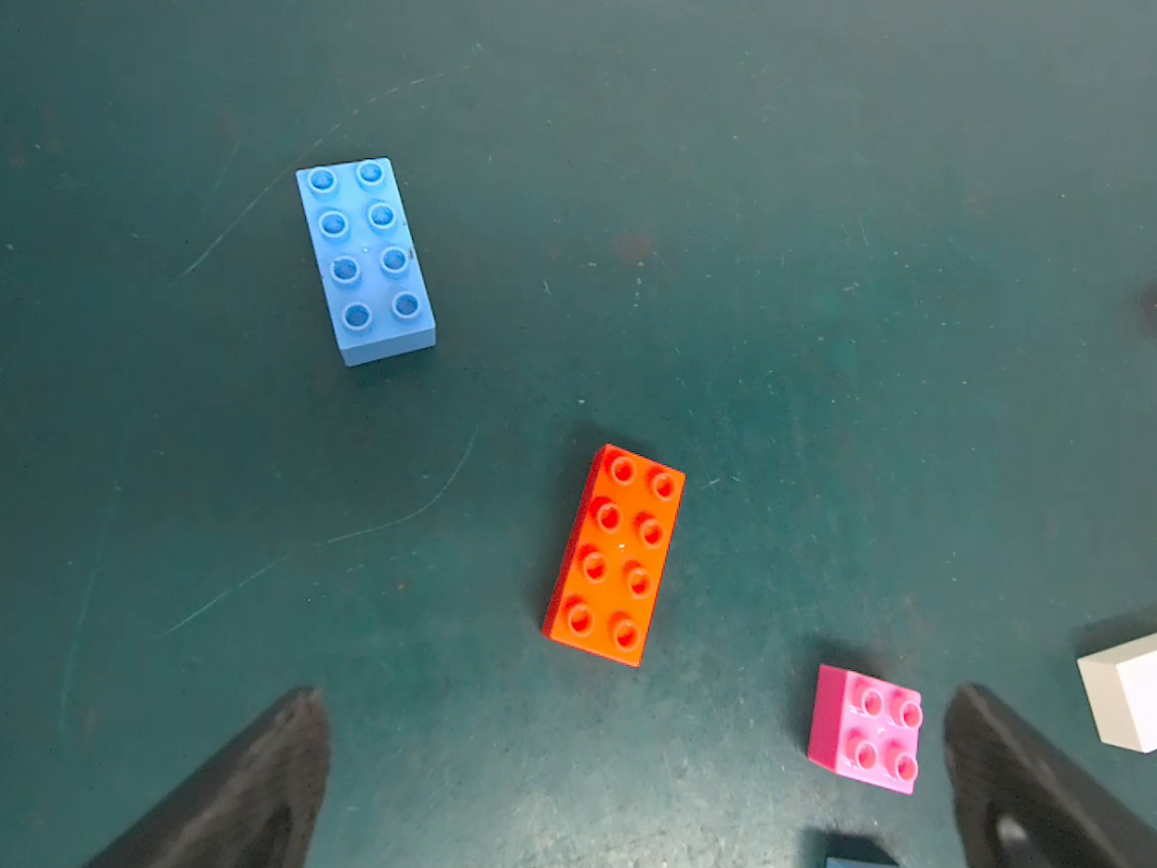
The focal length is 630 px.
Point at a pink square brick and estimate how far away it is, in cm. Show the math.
Pixel: (870, 714)
Endpoints: (814, 714), (917, 743)
Size in pixels = √((917 − 814)² + (743 − 714)²) = 107 px
True size ≈ 3.6 cm
Depth = focal length × true size / size in pixels = 630 × 3.6 / 107 = 21.2 cm
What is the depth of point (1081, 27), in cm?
39.7
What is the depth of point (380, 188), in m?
0.22
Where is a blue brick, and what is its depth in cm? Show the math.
Pixel: (379, 308)
Endpoints: (343, 164), (391, 355)
Size in pixels = √((391 − 343)² + (355 − 164)²) = 197 px
True size ≈ 6.7 cm
Depth = focal length × true size / size in pixels = 630 × 6.7 / 197 = 21.4 cm
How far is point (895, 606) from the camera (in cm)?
25.5
